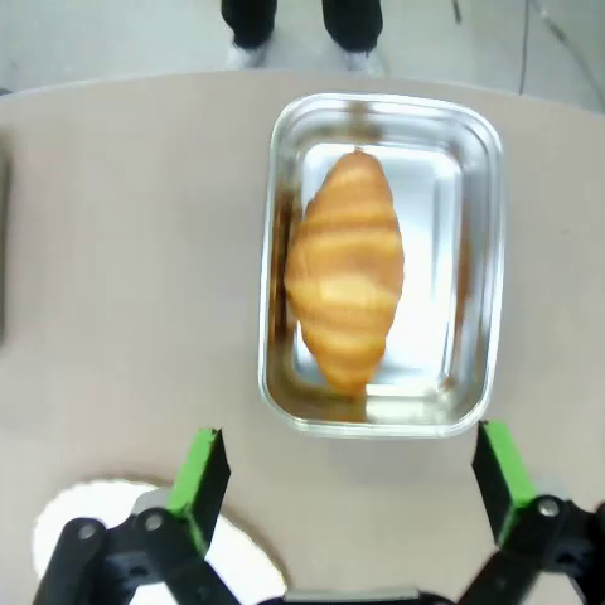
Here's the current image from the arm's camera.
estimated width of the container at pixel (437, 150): 12.9 cm.
